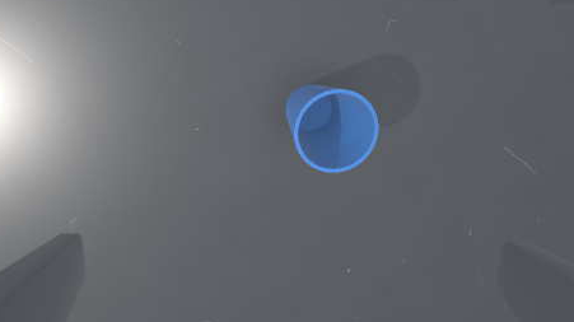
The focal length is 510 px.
the cup offset from the fingertips along pointing direction: 0.343 m
L/R offset from the fingertips to the cup: 0.065 m to the right
point (323, 43) in-plane TCP correction: 0.056 m to the right and 0.013 m up
required lateral move for point (96, 145): left
